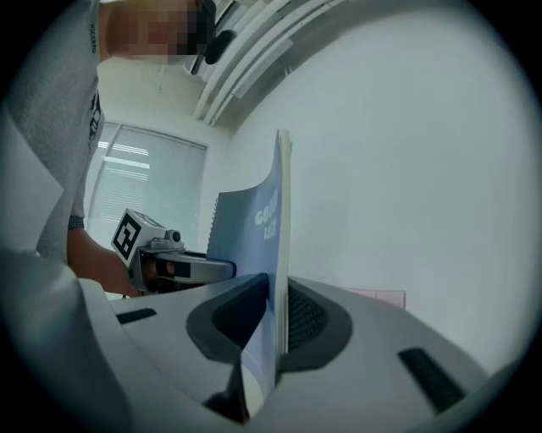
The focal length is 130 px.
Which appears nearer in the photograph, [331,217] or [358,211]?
[358,211]

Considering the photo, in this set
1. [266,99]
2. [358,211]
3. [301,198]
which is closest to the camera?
[358,211]

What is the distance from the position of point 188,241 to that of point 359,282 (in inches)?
54.74

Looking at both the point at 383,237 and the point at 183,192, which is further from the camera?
the point at 183,192

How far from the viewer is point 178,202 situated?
1112mm

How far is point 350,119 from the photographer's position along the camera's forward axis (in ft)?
1.46

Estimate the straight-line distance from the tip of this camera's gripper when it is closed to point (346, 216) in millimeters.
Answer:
443

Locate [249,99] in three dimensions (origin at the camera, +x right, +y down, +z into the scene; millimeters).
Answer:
(-314, -1579, 1404)

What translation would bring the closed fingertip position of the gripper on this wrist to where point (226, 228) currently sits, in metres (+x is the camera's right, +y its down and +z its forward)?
(-0.058, -0.031, 0.070)

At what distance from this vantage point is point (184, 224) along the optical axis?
113.4 cm

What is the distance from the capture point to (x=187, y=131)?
117.4 centimetres

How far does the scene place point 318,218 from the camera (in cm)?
52.9

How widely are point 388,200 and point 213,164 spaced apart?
157.4 cm

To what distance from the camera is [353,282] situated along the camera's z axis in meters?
0.38

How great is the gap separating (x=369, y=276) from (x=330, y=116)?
72.6 centimetres

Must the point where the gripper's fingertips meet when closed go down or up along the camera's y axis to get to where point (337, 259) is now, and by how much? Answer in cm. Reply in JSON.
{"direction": "down", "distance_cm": 12.3}

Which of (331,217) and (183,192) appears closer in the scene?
(331,217)

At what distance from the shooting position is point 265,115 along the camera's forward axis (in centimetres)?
98.1

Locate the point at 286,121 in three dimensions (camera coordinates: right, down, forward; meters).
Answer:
(0.099, -0.632, 0.762)

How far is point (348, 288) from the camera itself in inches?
15.23

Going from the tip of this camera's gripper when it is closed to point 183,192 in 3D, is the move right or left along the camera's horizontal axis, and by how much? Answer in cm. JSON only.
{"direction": "left", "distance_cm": 90.2}

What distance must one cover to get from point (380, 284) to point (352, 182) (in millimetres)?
377

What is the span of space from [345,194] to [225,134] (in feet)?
5.58

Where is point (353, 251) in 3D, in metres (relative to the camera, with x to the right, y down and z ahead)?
(0.293, 0.138, 0.406)

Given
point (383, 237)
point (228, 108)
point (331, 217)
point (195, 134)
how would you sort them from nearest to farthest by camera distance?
point (383, 237) < point (331, 217) < point (195, 134) < point (228, 108)

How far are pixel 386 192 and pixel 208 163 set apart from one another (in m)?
1.57

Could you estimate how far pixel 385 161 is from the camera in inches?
13.46
